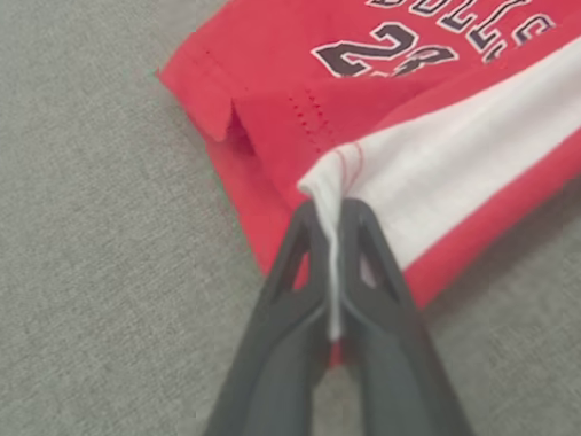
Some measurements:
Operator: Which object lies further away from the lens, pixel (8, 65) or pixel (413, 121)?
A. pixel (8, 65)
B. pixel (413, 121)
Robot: A. pixel (8, 65)
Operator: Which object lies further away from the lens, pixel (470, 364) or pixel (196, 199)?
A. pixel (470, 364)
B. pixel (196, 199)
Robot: B. pixel (196, 199)
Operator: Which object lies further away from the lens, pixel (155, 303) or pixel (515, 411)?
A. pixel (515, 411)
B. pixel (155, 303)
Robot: B. pixel (155, 303)
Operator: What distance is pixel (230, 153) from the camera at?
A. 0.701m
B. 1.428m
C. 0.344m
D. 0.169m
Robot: D. 0.169m
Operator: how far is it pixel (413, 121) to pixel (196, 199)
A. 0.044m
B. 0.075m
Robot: B. 0.075m
